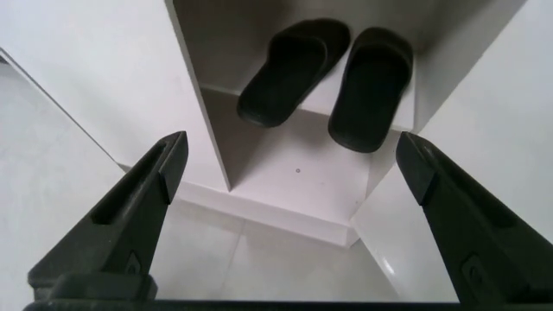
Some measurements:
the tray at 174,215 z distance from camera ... Can't see any tray
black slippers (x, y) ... 371,86
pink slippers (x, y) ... Pink slippers not visible
